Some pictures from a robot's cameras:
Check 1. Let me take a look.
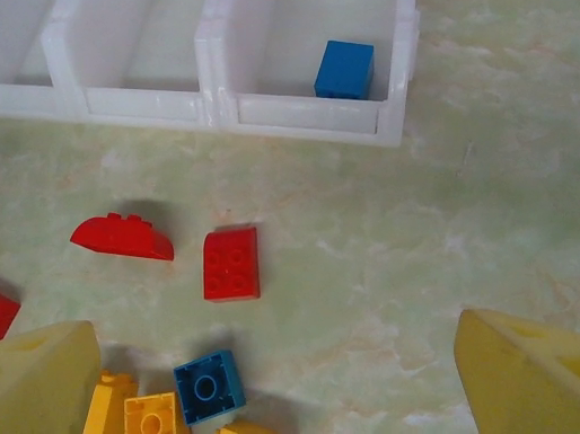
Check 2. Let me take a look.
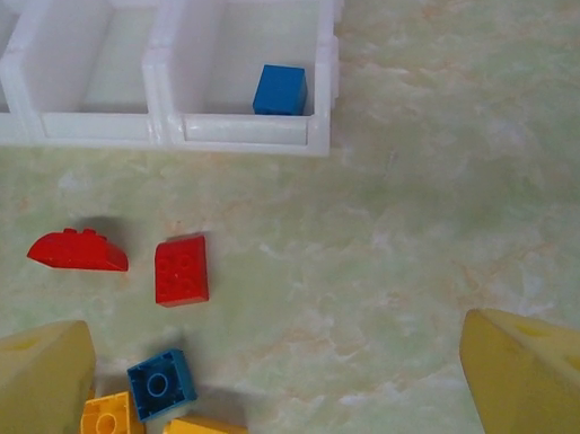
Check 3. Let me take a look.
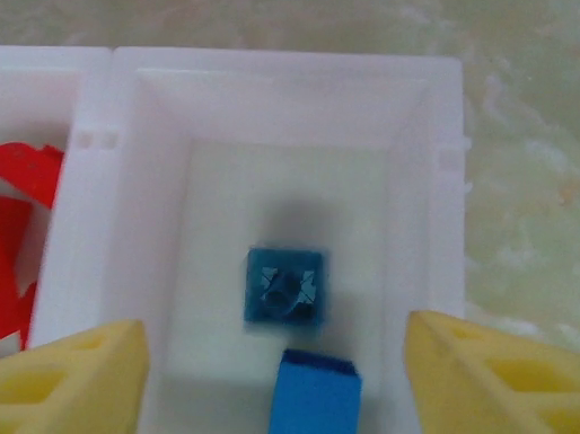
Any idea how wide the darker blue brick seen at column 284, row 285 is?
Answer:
0.033 m
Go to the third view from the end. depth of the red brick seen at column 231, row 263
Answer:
0.274 m
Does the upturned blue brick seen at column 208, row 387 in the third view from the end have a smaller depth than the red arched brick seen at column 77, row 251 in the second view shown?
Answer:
Yes
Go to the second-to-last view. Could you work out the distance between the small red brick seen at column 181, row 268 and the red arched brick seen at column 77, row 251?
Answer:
0.076 m
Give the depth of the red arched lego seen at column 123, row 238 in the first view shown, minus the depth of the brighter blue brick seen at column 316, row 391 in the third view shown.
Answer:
0.124 m
